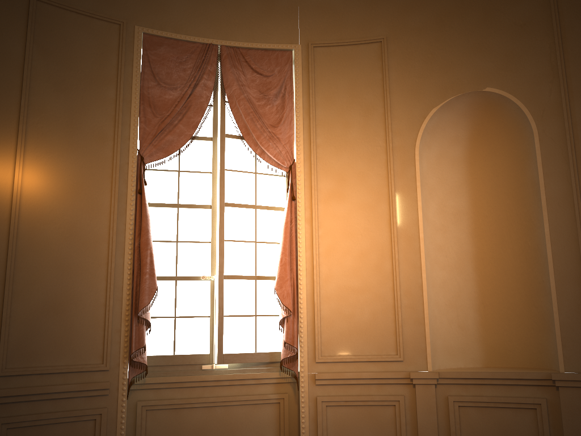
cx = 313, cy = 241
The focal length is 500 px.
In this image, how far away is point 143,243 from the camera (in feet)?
12.5

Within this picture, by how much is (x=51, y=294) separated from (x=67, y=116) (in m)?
1.36

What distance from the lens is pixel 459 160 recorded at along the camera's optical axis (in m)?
4.54

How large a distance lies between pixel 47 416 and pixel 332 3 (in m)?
4.08

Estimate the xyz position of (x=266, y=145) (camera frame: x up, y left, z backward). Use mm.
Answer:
(824, 406, -4313)

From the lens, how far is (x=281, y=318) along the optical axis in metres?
4.08

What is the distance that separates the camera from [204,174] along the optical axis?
4.41m

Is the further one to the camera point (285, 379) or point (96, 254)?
point (285, 379)

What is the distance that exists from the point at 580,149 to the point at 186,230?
3.15 metres

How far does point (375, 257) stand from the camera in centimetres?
417

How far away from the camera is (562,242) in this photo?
12.1 ft

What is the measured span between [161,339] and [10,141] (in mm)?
1834

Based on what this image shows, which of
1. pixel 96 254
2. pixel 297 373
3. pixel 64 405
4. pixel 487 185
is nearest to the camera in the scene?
pixel 64 405

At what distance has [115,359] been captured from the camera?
146 inches

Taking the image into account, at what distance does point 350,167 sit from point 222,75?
1397 millimetres

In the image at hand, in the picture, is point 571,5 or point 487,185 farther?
point 487,185

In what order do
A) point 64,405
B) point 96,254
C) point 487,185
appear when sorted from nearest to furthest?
1. point 64,405
2. point 96,254
3. point 487,185

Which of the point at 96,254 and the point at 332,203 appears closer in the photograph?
the point at 96,254

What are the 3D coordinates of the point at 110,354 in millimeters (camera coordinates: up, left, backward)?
(-834, 1498, -3705)

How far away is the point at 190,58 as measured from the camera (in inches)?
172

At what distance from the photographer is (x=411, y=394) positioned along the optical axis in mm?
3932

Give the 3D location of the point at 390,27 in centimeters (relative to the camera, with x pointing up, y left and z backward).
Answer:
(191, -68, -450)

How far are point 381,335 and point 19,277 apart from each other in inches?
106
